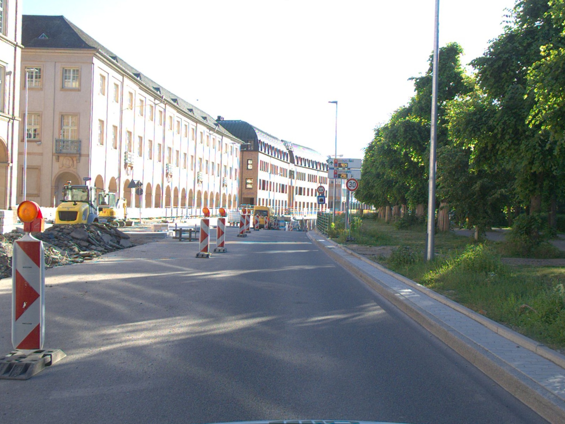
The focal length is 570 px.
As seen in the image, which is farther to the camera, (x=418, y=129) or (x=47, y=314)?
(x=418, y=129)

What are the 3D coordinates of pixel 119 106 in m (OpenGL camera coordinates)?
(-14.98, 9.23, -52.46)

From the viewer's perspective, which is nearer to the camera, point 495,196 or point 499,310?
point 499,310

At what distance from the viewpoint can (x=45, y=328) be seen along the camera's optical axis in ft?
18.4

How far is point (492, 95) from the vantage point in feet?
74.4

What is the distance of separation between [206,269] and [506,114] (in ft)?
39.7

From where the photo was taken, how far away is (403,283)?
1126 centimetres

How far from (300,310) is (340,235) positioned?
17.9 m

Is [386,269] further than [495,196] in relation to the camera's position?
No

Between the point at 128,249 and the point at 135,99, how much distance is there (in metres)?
39.5

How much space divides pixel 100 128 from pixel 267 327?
1755 inches

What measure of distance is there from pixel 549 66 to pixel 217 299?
10.4m

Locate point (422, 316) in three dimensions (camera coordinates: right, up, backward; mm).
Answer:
(1992, -1420, -8144)

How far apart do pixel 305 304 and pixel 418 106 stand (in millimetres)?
27348

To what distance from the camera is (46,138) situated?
46.1 m

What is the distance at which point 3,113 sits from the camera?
32.6 m

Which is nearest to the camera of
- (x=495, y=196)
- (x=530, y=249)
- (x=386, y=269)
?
(x=386, y=269)

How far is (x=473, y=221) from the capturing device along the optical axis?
28.4 m

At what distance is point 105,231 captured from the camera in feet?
69.5

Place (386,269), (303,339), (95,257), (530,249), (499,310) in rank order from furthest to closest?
(530,249)
(95,257)
(386,269)
(499,310)
(303,339)

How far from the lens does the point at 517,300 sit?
7.65m

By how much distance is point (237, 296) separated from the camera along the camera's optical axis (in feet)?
33.6

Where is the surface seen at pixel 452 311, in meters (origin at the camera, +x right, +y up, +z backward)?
(2.42, -1.35, -8.14)
